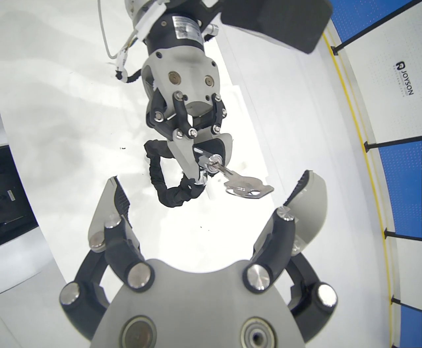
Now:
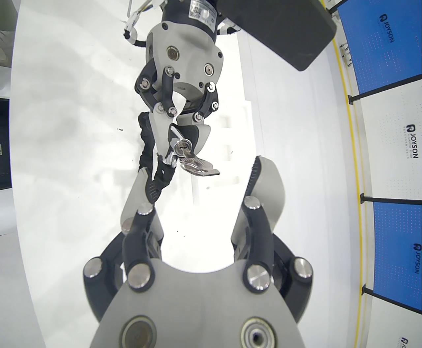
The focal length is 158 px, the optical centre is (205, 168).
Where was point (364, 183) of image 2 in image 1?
[366, 131]
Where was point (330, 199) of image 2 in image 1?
[335, 156]
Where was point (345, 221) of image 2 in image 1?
[354, 174]
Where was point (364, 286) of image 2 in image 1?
[386, 230]
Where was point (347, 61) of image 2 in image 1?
hidden
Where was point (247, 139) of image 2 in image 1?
[243, 124]
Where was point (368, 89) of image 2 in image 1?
[349, 36]
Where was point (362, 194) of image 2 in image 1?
[366, 142]
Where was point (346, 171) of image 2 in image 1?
[346, 124]
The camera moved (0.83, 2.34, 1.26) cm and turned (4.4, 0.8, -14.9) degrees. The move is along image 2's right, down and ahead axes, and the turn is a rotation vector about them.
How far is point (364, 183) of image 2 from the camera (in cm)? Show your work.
Same point in image 1: (366, 131)
Lens distortion: too large to triangulate
Depth by eye ≈ 210.4 cm
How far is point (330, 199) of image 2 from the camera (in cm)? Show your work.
Same point in image 1: (335, 156)
Lens distortion: too large to triangulate
Depth by eye ≈ 175.4 cm
